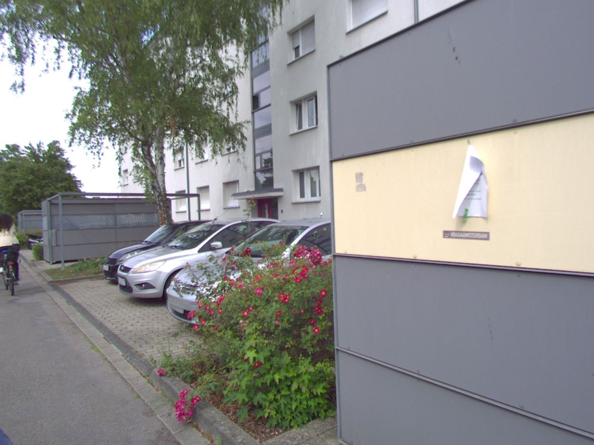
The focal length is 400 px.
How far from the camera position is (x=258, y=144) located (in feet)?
61.1

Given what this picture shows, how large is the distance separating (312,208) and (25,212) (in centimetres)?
2562

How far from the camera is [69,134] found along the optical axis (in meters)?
8.41

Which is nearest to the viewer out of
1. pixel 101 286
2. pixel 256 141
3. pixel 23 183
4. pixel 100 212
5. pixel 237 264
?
pixel 237 264

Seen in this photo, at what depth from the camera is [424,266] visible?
394 centimetres

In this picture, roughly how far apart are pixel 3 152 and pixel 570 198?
2572 inches

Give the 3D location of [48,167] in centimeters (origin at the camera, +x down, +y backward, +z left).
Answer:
(-432, -3128, 1992)

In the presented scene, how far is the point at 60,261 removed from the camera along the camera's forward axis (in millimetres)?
14107

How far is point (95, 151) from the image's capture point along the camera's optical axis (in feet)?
39.8

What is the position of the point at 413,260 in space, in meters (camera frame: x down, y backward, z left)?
(0.37, -3.99, -1.17)

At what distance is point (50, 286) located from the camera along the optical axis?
9430 millimetres

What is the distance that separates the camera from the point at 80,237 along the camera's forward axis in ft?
47.9

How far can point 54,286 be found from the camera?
9.49 meters

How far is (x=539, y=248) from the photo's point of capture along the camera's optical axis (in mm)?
1469

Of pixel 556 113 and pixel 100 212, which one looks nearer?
pixel 556 113

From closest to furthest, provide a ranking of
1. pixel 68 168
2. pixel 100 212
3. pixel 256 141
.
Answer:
pixel 100 212 → pixel 256 141 → pixel 68 168

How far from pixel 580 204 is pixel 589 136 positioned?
23 centimetres

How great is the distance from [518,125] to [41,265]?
16.5 meters

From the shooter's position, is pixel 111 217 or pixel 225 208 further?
pixel 225 208

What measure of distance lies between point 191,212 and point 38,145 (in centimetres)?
1667

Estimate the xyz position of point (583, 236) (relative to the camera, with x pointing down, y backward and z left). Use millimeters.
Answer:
(47, -1393, -993)

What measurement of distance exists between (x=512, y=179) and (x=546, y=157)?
0.42 ft

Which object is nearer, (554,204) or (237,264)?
(554,204)
